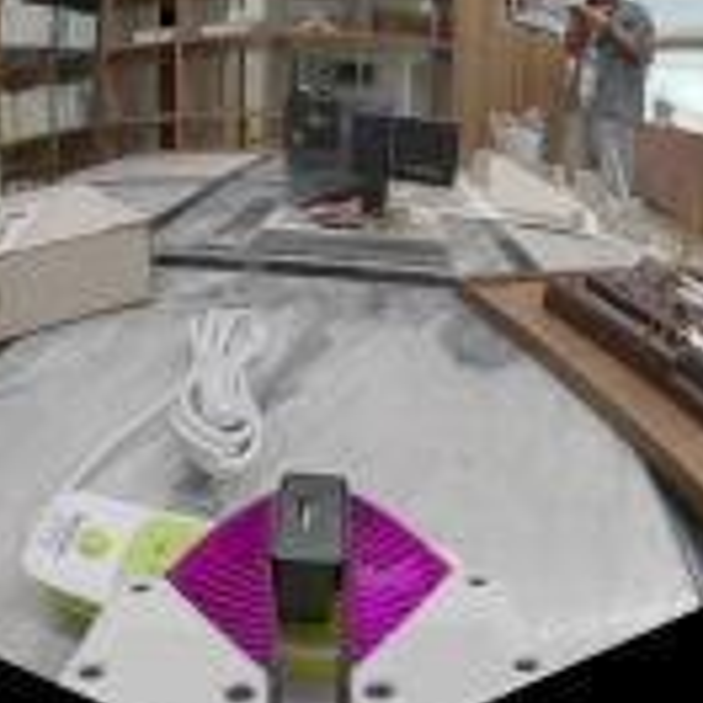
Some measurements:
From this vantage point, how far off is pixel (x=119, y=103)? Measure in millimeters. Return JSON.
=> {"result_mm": 2536}
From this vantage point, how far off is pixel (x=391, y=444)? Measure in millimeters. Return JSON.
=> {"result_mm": 302}
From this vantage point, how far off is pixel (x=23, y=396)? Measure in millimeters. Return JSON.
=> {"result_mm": 297}
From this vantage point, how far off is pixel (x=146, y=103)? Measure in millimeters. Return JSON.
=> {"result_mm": 2905}
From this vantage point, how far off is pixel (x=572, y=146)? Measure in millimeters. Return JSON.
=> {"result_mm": 2036}
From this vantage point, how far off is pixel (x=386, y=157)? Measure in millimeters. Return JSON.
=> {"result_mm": 617}
